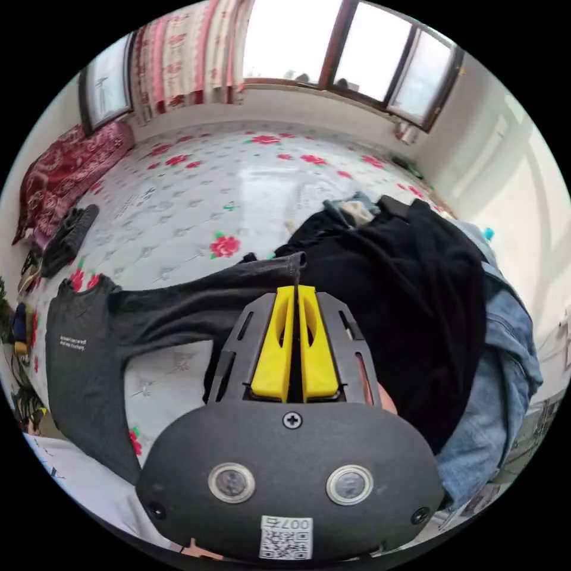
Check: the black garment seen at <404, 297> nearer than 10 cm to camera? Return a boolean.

false

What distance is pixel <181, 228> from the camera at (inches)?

20.4 in

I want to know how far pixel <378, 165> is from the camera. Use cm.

103.7 cm

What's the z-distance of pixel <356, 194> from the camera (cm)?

67.0 cm

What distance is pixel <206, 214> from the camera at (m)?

0.556 m

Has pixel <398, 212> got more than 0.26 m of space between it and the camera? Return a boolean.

true

